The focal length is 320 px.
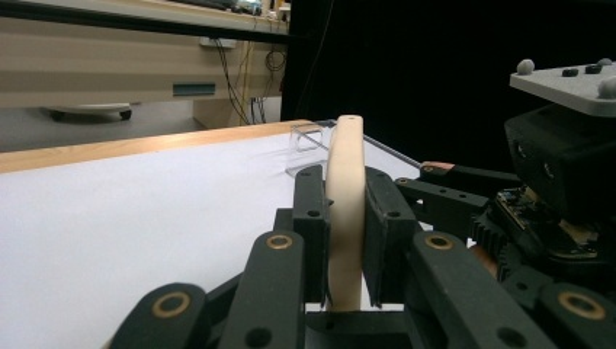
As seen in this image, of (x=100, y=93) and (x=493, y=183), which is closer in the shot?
(x=493, y=183)

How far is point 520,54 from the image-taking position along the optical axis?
1003mm

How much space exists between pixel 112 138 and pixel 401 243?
198.8 cm

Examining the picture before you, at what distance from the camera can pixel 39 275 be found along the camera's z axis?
252 millimetres

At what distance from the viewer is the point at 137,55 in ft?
4.271

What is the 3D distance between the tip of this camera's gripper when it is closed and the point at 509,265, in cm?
8.2

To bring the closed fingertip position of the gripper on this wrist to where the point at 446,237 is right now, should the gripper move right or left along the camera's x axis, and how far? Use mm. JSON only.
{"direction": "right", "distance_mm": 22}

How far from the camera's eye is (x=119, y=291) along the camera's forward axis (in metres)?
0.253

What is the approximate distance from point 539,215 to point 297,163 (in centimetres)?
36.5

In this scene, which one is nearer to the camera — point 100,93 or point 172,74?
point 100,93

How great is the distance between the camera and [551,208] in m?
0.137

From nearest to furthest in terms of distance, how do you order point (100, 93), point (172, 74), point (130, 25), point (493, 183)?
point (493, 183)
point (130, 25)
point (100, 93)
point (172, 74)

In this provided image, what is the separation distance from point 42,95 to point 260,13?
1.144 metres

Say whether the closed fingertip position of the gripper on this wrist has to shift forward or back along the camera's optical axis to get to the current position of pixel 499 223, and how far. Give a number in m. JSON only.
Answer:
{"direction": "forward", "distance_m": 0.035}

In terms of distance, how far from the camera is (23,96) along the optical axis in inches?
45.22

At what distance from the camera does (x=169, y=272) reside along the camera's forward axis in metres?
0.279

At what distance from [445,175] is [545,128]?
0.243 ft

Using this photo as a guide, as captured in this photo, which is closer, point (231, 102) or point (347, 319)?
point (347, 319)

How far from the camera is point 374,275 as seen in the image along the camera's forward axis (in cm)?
8.2

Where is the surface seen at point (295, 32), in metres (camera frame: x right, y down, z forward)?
(-0.056, -0.661, 1.471)

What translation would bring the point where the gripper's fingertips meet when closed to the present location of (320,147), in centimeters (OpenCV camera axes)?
(0.8, -4.5, 34.9)

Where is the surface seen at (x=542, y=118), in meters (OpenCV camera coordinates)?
(0.106, -0.025, 0.140)

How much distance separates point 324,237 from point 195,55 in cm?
156.8

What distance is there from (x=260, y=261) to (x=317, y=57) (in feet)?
4.985

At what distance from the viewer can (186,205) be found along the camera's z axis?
368mm

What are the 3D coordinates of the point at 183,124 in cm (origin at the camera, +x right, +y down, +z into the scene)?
(-81.2, -32.4, 206.1)

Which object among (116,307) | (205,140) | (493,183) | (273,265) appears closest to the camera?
(273,265)
